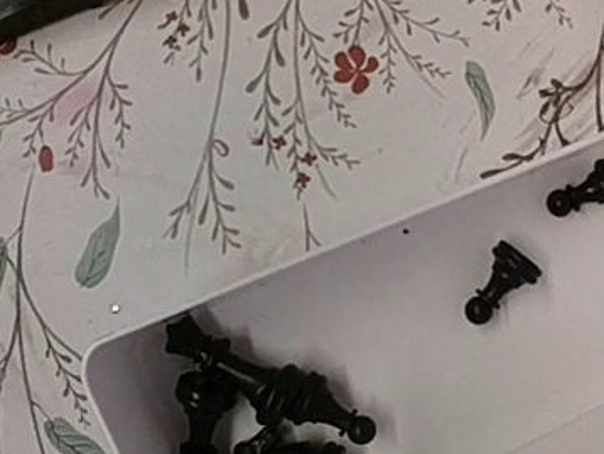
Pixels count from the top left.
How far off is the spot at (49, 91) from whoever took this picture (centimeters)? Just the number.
17.2
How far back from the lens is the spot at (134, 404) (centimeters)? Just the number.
15.3
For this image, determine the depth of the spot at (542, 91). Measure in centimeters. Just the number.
16.7
